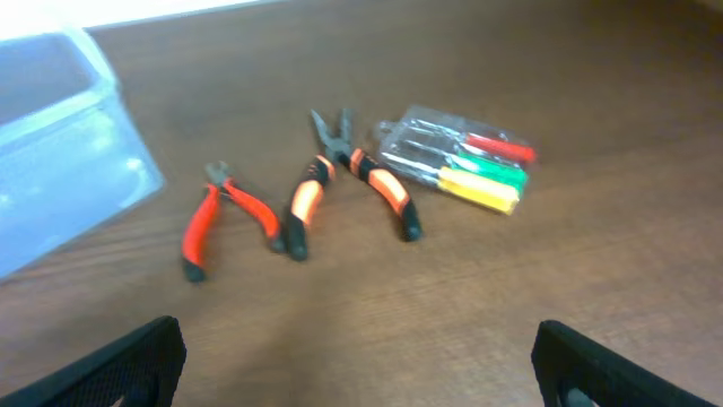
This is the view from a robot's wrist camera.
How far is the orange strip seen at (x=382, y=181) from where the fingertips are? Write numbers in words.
nineteen centimetres
